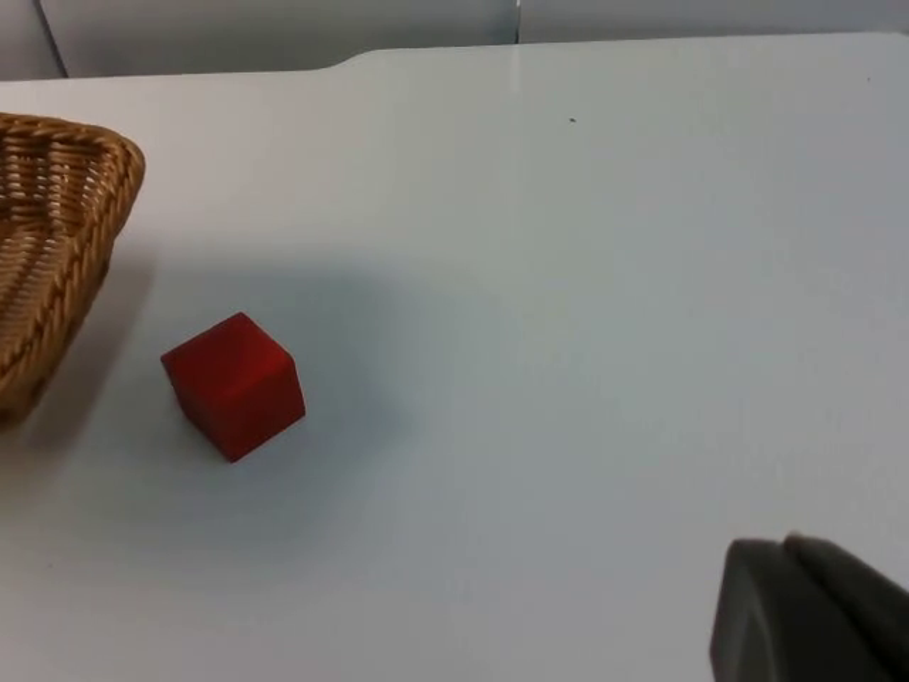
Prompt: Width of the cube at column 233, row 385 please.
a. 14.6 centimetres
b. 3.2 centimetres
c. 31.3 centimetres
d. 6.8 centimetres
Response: d. 6.8 centimetres

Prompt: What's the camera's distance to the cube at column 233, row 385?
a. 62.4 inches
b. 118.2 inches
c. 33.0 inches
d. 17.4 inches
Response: d. 17.4 inches

